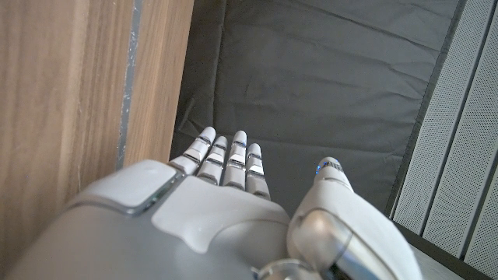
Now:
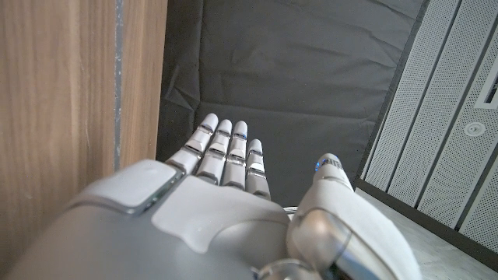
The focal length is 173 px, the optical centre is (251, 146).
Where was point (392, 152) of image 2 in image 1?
[424, 191]
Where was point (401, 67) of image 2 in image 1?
[428, 98]
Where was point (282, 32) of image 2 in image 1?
[297, 66]
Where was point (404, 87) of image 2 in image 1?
[431, 121]
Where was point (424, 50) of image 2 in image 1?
[450, 80]
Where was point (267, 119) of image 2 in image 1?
[281, 151]
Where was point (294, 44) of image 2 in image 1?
[309, 77]
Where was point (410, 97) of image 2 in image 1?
[439, 131]
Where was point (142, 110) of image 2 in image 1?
[152, 143]
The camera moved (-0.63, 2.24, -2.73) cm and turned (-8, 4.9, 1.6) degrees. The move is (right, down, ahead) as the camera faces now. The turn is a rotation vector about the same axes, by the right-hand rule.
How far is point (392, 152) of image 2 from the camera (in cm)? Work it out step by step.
In image 1: (424, 191)
Lens distortion: small
With the camera's turn undone = (424, 191) rotated by (8, -4.9, -1.6) degrees = (394, 159)
Parallax in y = 159 - 152 = 7 px, too small to triangulate
Estimated depth ≈ 129.1 cm
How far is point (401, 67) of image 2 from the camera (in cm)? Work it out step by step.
In image 1: (428, 98)
Lens distortion: small, but non-square pixels can throw off triangulation
Estimated depth ≈ 71.5 cm
